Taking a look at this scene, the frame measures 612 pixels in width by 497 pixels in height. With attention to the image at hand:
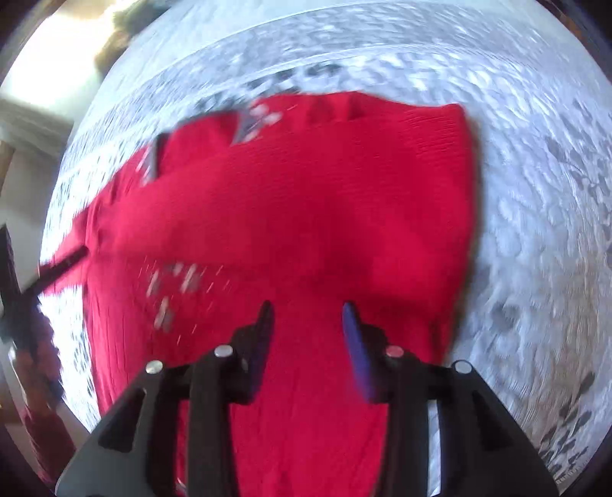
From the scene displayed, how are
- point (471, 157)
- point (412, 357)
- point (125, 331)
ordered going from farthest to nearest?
1. point (125, 331)
2. point (471, 157)
3. point (412, 357)

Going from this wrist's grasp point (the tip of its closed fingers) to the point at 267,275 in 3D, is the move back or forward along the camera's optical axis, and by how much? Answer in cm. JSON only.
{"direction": "forward", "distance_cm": 3.3}

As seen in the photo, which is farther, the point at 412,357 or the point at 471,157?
the point at 471,157

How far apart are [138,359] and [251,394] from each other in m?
0.22

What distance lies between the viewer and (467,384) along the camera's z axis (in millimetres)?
56

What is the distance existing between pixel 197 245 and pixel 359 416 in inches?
7.04

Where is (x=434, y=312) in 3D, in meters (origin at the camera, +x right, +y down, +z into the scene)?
(0.072, 0.034, 0.118)

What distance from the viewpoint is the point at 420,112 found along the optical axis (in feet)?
0.44

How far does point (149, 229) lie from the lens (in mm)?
205

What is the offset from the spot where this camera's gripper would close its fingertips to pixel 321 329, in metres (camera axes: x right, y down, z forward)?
(0.008, 0.013, 0.018)

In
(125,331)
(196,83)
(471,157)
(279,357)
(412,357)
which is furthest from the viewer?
(196,83)

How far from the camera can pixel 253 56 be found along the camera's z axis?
0.777ft

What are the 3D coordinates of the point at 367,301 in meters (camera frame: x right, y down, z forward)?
(0.036, 0.030, 0.138)

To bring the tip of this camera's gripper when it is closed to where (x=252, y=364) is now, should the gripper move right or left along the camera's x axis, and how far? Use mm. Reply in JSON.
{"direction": "left", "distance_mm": 21}

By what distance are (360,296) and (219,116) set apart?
224mm

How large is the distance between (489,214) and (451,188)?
1.37 inches

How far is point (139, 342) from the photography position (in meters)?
0.19

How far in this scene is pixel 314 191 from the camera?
0.506ft

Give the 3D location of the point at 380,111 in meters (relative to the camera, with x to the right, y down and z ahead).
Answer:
(0.058, -0.113, 0.159)

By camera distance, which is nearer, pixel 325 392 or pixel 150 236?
pixel 325 392

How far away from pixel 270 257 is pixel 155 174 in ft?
0.67

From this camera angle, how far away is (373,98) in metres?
0.16

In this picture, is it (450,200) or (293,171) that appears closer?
(450,200)

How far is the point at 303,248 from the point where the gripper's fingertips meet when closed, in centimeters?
4.6

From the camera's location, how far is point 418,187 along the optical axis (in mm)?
130

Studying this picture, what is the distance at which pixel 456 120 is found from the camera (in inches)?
4.63
